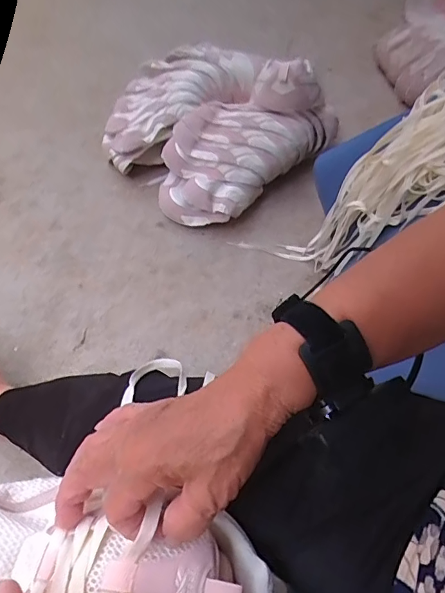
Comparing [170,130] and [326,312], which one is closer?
[326,312]

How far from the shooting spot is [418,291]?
0.257 metres

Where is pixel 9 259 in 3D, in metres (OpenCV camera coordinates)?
(-0.389, -0.068, 0.845)

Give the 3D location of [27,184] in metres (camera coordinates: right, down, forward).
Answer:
(-0.379, -0.219, 0.902)

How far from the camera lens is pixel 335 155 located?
81.4cm

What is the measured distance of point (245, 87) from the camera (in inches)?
36.39

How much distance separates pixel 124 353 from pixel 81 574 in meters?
0.518

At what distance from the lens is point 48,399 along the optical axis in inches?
19.94

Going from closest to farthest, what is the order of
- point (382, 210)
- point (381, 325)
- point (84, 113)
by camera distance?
point (381, 325)
point (382, 210)
point (84, 113)

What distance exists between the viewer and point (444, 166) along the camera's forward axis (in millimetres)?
550

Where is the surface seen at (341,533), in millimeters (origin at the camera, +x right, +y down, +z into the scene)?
(80, 160, 312)

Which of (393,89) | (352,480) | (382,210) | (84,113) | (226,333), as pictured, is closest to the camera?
(352,480)

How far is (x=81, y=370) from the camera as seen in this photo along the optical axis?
0.760 meters

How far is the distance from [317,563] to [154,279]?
58.3 centimetres

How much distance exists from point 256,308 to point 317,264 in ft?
0.477

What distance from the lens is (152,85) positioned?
91.3 cm

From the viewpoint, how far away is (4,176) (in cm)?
91.3

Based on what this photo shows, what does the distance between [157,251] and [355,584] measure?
0.651 meters

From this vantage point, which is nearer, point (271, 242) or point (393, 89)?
point (271, 242)

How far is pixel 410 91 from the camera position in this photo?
113.7 centimetres

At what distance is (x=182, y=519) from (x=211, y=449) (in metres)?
0.045

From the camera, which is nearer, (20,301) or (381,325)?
(381,325)

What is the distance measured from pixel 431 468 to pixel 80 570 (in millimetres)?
224
